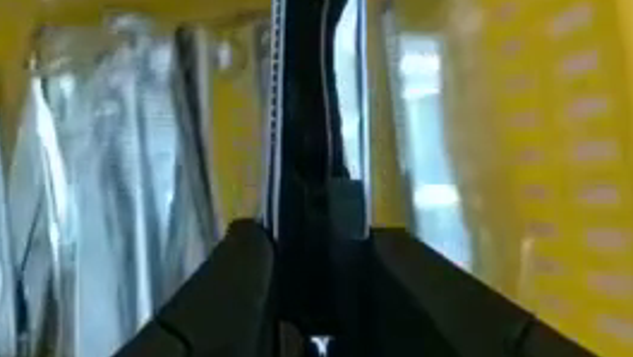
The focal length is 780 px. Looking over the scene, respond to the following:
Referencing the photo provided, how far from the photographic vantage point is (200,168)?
15.9 centimetres

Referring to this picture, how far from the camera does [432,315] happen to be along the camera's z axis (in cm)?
7.9

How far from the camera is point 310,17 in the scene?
0.098 m

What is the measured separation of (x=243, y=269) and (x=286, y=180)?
0.57 inches

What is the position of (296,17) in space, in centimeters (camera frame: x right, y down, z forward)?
(-0.3, -2.1, 9.8)

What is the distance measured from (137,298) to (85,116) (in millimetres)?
40

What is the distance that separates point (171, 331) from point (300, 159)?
3.3 cm

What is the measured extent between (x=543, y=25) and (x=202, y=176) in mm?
71

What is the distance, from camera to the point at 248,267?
8.9cm

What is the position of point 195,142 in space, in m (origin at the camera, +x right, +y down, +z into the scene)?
(-0.026, -0.008, 0.160)

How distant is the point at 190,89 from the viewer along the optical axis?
6.35 inches

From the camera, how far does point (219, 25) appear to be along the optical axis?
6.49 inches

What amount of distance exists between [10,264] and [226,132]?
5.5 cm

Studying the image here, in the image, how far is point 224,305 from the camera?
3.08 inches

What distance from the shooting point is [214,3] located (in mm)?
162

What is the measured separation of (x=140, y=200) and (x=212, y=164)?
1.7 centimetres

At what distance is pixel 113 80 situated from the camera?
15.8 cm

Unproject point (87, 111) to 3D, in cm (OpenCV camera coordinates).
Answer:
(-4.9, -1.4, 15.9)
